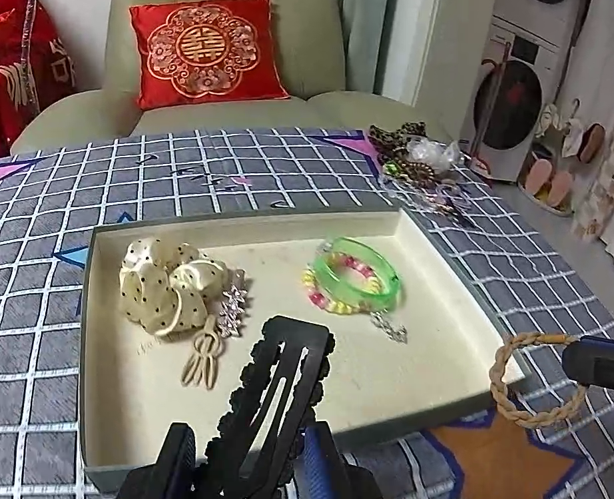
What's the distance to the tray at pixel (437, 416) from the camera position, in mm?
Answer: 234 mm
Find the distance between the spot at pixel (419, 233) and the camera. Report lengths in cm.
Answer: 38.4 cm
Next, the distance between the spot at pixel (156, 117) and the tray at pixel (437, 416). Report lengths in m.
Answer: 0.968 m
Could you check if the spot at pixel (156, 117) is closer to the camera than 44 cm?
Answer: no
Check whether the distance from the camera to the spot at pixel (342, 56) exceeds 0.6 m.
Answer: yes
